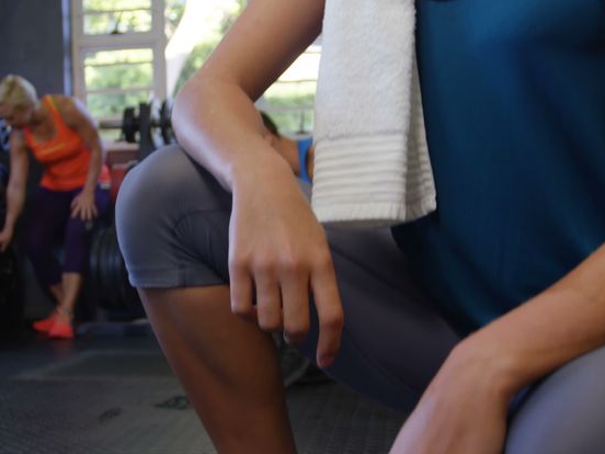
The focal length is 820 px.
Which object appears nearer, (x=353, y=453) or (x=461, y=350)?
(x=461, y=350)

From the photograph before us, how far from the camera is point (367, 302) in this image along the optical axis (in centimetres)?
77

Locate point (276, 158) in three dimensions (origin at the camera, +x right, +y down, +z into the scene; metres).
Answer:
(-0.02, -0.06, 0.67)

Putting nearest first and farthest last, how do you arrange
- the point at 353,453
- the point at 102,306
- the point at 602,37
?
1. the point at 602,37
2. the point at 353,453
3. the point at 102,306

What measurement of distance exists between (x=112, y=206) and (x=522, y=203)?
3.72 m

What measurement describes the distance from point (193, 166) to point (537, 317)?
0.40m

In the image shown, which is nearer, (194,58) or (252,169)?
(252,169)

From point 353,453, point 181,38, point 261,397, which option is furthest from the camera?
point 181,38

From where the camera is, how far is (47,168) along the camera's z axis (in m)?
4.03

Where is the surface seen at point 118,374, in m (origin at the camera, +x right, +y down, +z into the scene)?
(-0.59, 0.48, 2.64)

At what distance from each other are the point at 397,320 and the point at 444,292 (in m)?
0.05

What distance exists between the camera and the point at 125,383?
2468mm

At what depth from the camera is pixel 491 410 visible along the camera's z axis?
1.60 feet

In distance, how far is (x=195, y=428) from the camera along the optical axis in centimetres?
183

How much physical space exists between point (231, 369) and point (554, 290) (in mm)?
386

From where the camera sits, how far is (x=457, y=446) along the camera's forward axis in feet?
1.58

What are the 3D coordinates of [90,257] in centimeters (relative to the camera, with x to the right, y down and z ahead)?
(-97, 14, 374)

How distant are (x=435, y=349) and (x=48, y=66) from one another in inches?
170

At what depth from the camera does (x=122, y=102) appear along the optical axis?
4816 mm

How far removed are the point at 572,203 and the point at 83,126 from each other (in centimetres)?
351

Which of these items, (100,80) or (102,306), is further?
(100,80)

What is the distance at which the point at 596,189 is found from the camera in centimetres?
65

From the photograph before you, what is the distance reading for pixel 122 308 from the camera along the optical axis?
3729 mm
